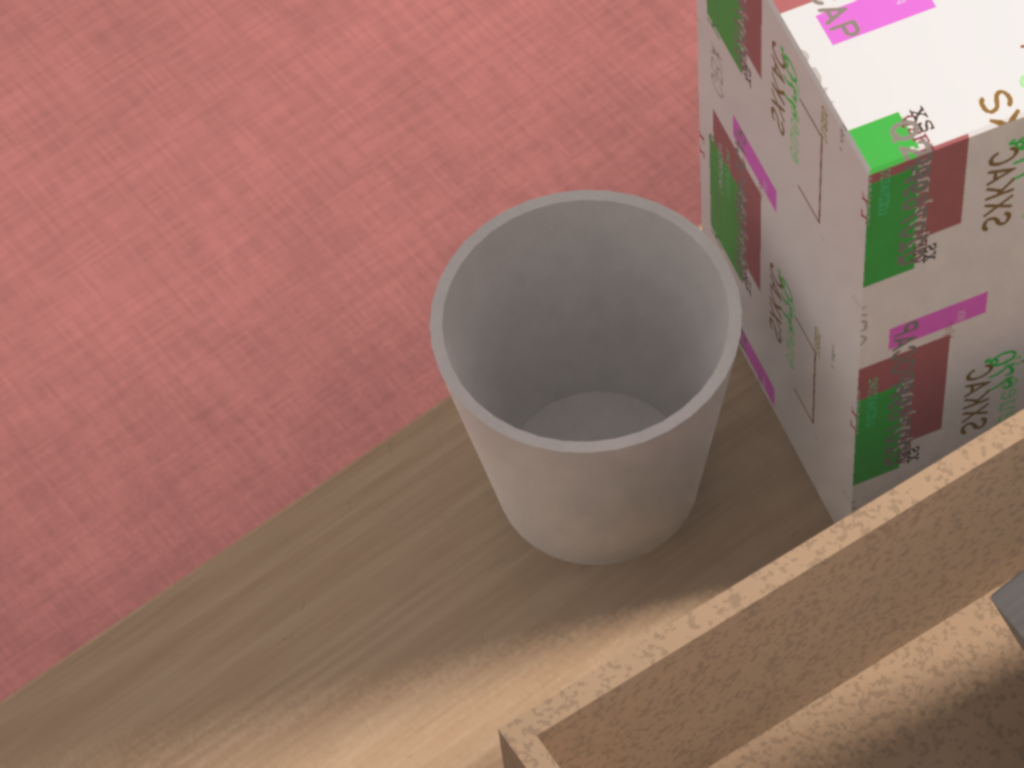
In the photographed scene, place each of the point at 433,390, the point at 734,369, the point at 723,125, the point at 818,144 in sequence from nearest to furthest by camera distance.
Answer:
the point at 818,144 → the point at 723,125 → the point at 734,369 → the point at 433,390

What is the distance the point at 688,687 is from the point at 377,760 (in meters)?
0.094

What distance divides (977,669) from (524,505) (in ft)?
0.393

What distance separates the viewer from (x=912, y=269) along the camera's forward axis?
74.5 cm

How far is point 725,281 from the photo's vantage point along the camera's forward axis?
2.631ft

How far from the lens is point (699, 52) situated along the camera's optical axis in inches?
31.76

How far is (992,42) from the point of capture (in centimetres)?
72.1

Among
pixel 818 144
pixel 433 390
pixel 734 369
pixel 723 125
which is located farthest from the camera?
pixel 433 390

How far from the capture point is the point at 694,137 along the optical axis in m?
2.039

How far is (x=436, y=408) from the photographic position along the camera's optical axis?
87.7cm

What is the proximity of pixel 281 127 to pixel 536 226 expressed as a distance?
1256mm

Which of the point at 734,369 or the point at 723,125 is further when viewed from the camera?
the point at 734,369

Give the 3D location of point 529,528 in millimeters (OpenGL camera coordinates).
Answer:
(4, -37, -841)

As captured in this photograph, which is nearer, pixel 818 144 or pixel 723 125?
pixel 818 144

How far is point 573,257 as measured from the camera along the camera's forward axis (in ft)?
2.732

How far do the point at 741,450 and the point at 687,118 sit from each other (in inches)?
47.12

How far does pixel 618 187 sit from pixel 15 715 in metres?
1.218

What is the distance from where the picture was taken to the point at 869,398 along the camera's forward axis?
2.577 ft

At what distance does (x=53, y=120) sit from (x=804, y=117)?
1.388 m

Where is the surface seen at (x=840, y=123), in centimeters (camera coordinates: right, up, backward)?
(7.1, 5.6, -71.3)

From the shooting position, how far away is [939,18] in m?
0.725

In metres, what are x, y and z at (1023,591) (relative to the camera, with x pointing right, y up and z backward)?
(0.117, -0.047, -0.756)
